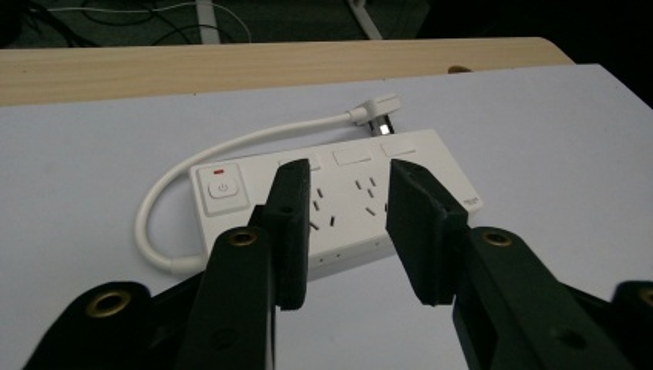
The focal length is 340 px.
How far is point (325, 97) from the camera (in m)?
0.33
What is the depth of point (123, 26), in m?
1.34
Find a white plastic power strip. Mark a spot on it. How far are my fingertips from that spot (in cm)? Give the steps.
Where the fingertips would meet: at (356, 191), depth ≈ 11.2 cm
White plastic power strip: at (350, 164), depth ≈ 25.9 cm
Ahead = object depth - fingertip depth = 25.9 - 11.2 = 14.7 cm
Right of the fingertips ≈ 0.8 cm
Down from the fingertips ≈ -1.8 cm
Distance = √(ahead² + right² + down²) = √(14.7² + 0.8² + (-1.8)²) = 14.8 cm
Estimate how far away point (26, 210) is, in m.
0.21
